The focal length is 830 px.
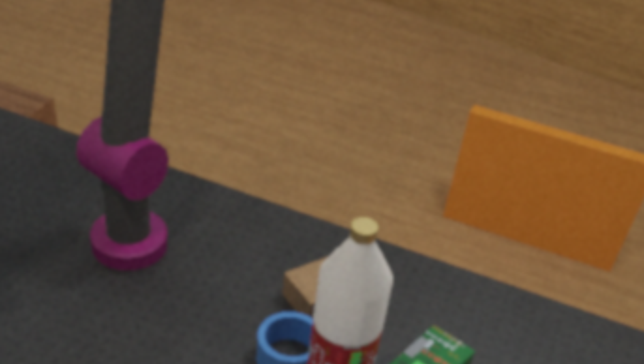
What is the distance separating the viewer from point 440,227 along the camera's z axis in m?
2.86

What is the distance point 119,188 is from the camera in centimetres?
119.1

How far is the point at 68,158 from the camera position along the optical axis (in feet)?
4.96

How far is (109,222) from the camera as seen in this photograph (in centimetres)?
127.2

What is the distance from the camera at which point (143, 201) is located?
1261 mm
